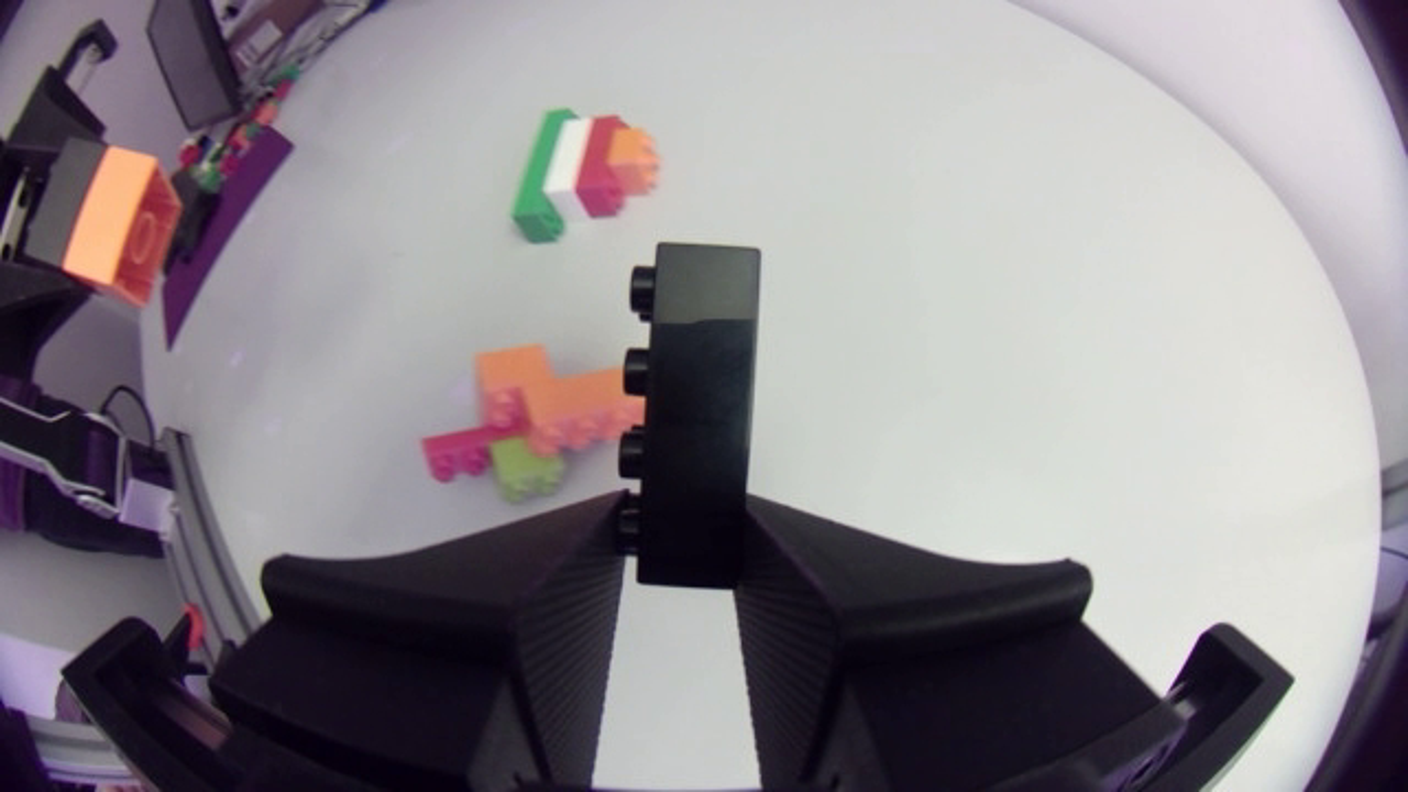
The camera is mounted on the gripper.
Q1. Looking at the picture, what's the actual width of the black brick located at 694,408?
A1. Looks like 2.2 centimeters.

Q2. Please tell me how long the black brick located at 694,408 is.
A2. around 7.5 centimeters

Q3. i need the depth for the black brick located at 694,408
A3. It's 10.3 centimeters away.

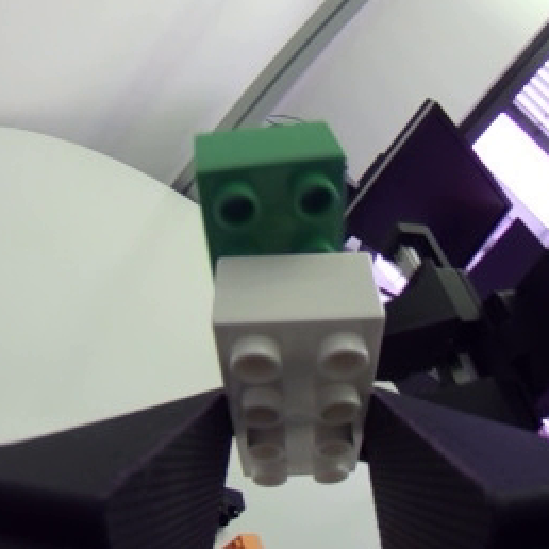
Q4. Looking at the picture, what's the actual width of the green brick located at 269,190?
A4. Looks like 2.9 centimeters.

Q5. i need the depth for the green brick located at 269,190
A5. It's 9.2 centimeters away.

